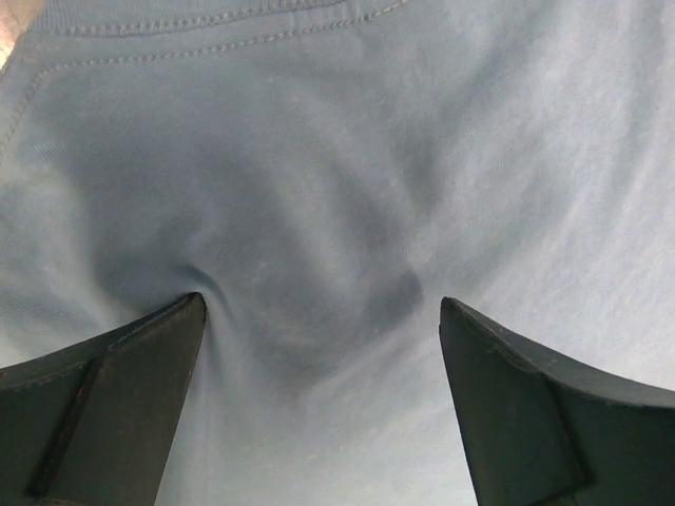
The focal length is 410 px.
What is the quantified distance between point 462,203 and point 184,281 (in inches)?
4.42

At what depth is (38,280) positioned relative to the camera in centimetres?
13.4

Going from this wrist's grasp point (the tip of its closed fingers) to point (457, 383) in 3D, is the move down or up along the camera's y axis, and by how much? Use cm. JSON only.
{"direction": "down", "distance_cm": 2.1}

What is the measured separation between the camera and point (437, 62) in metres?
0.141

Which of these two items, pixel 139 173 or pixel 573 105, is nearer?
pixel 139 173

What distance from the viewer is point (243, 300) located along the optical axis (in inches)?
6.22

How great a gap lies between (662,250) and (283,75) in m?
0.217

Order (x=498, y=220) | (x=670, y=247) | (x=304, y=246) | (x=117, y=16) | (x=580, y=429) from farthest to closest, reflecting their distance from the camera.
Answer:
(x=670, y=247) → (x=498, y=220) → (x=304, y=246) → (x=117, y=16) → (x=580, y=429)

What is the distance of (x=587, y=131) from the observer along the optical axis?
0.171m

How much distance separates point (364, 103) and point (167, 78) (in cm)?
6.2

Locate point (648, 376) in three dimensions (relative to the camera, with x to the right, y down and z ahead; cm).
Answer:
(20.4, 7.9, 26.6)

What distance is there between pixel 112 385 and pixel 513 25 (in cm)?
16.4

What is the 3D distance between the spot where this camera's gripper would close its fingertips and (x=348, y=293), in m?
0.024

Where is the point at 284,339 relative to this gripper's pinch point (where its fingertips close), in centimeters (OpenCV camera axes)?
(-1.5, 1.7, 2.1)

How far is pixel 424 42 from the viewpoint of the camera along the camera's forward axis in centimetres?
13.7

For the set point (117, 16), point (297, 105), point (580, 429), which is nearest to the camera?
point (580, 429)

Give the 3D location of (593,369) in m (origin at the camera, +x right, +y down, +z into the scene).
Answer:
(0.053, 0.023, 0.084)

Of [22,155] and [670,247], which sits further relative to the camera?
[670,247]

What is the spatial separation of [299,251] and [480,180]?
78 millimetres

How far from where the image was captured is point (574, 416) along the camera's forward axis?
6.4cm

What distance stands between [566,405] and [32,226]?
14.8 cm

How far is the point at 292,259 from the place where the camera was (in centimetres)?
15.6

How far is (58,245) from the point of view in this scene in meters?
0.131

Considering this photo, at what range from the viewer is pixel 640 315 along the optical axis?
0.236 metres

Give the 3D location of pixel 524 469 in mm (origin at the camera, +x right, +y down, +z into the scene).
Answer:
(38, 43, 81)

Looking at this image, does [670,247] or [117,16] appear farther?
[670,247]

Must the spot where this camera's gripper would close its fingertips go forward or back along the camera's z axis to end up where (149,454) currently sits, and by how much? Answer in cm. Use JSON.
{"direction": "back", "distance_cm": 4.2}
